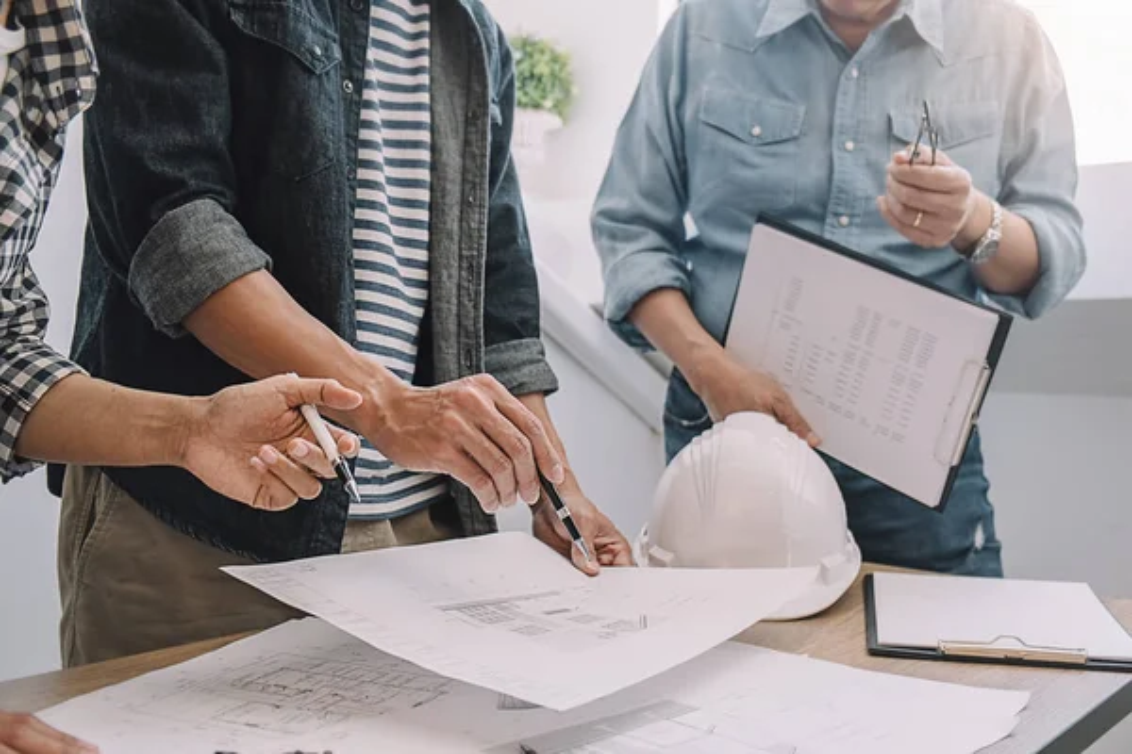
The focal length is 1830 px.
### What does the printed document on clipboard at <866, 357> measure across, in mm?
about 204mm

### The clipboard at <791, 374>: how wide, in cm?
about 20.5cm

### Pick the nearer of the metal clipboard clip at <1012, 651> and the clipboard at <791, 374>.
the metal clipboard clip

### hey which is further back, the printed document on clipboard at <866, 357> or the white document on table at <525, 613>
the printed document on clipboard

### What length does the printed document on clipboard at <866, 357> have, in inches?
about 12.7in

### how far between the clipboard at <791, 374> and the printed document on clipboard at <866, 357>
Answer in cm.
about 11.3cm

